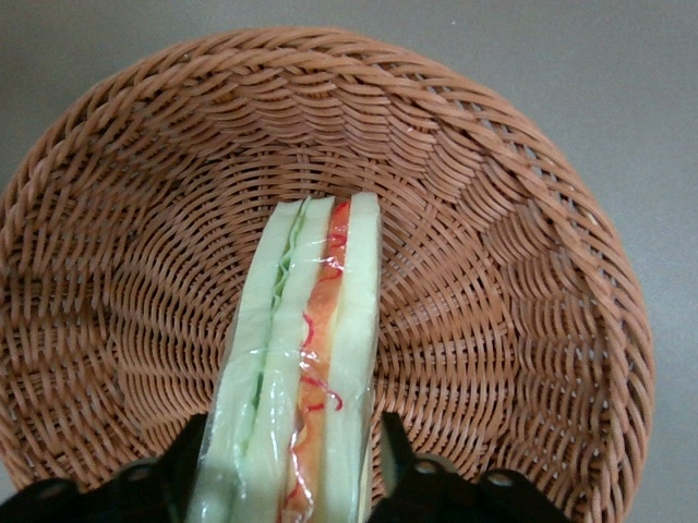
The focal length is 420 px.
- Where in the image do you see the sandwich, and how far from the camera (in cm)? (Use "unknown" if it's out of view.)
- (300, 360), 13.5 cm
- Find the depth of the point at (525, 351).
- 19.6 cm.
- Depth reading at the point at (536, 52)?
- 19.0 cm.
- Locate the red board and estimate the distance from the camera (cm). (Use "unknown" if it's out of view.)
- unknown
